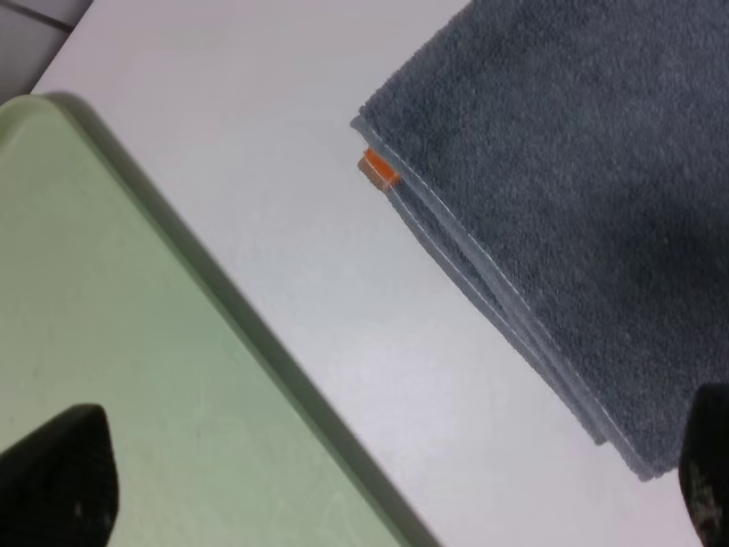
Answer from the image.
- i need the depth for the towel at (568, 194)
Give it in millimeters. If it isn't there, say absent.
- Approximately 260 millimeters.
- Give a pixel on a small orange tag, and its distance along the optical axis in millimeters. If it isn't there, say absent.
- (377, 170), 293 millimeters
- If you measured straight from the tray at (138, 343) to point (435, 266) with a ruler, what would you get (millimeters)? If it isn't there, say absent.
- They're about 157 millimeters apart.
